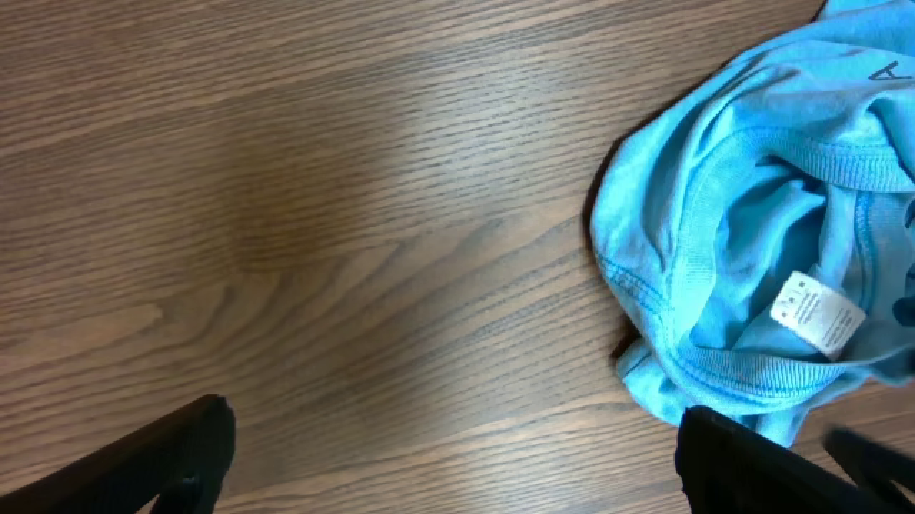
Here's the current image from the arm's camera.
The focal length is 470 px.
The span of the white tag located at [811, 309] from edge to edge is 3 cm.
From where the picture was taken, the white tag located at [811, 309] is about 24 cm away.
